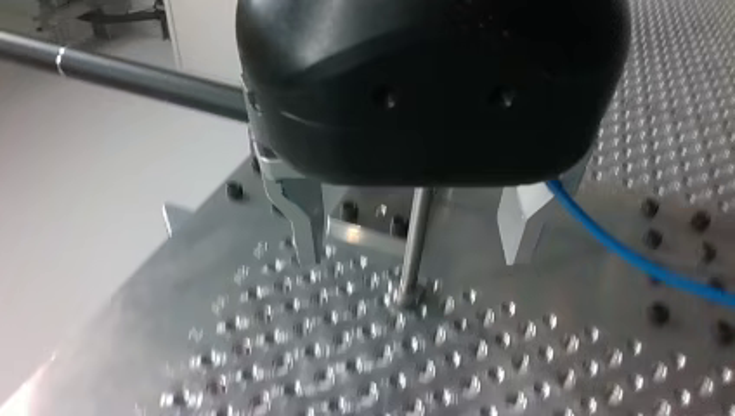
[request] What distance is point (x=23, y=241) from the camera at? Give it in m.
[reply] 1.237 m
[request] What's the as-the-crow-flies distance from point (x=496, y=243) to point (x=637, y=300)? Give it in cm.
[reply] 7.7 cm
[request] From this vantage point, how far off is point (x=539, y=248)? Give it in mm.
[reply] 301 mm
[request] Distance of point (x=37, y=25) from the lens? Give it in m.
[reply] 1.742 m
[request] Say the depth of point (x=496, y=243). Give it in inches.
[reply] 11.9 in
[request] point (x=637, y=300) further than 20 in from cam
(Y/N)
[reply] N
